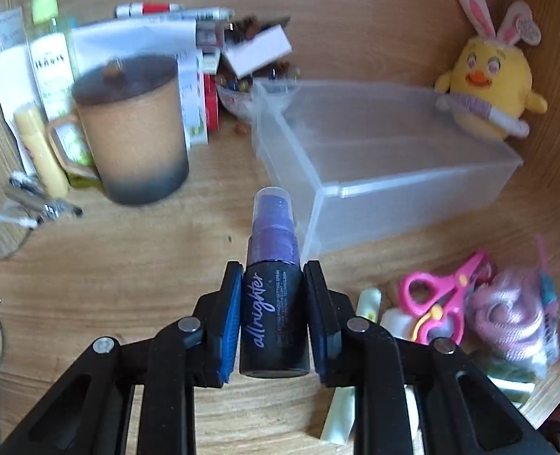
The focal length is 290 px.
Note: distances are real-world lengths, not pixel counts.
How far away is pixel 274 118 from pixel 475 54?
0.385 m

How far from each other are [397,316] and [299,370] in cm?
10.0

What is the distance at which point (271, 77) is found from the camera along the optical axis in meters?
0.307

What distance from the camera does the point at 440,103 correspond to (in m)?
0.316

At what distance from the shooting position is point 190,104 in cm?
27.0

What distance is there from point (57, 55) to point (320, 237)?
25.2cm

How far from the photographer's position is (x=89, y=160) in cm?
22.1

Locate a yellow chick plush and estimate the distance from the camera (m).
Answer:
(489,83), 0.305 m

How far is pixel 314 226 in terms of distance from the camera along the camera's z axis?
0.181 meters

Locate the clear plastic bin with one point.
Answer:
(373, 158)

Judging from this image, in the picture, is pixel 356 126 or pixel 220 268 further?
pixel 356 126

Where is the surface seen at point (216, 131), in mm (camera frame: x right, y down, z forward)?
(-77, -115, 327)

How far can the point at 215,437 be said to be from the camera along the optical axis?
13.2 centimetres

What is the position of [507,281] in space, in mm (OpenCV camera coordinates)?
(181, 49, 173)

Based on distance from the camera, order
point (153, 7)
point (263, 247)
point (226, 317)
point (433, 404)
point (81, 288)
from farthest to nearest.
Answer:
point (153, 7) → point (81, 288) → point (263, 247) → point (226, 317) → point (433, 404)

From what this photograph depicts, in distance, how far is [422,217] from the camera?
0.235 meters

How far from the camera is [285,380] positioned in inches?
6.32

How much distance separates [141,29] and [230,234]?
0.626 feet

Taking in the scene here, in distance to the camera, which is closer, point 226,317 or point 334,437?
point 226,317

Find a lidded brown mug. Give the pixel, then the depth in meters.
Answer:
(130, 130), 0.178 meters

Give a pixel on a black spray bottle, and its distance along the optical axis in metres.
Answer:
[274, 317], 0.094 metres
